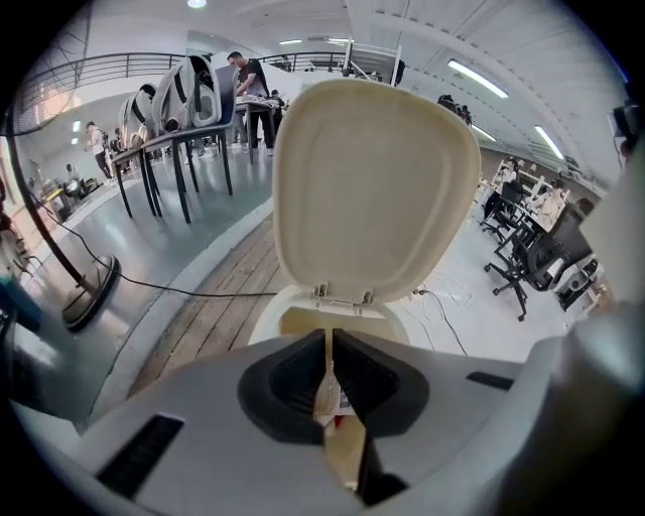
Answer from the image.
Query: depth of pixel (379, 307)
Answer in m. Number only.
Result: 0.198
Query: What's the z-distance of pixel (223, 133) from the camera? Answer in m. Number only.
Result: 0.587
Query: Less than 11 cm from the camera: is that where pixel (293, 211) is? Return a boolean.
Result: false
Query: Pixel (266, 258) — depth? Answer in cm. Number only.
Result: 65.5
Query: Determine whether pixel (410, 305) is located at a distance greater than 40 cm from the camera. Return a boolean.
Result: true
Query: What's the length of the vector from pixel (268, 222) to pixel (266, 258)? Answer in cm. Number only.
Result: 30.2
